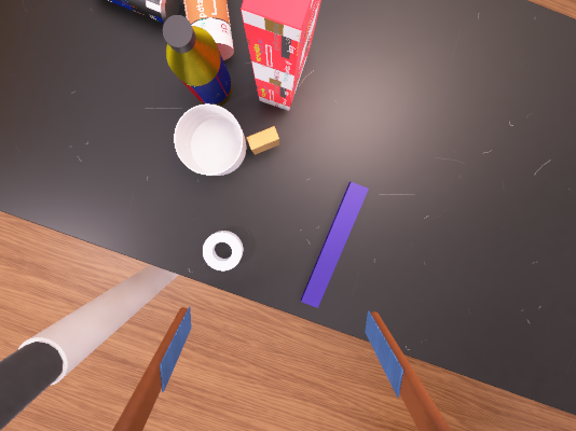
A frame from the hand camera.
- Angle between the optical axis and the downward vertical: 6 deg
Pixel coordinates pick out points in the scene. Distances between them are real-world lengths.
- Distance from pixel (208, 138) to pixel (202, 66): 0.140 metres
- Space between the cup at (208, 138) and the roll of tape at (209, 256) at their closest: 0.089 metres
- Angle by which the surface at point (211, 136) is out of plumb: 90 deg
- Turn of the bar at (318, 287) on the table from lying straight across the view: 69 deg
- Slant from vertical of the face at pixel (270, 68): 0 deg
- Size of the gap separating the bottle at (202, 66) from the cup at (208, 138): 0.014 metres
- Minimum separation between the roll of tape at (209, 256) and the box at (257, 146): 0.131 metres
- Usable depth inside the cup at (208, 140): 0.067 metres
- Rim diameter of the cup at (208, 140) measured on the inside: 0.091 metres
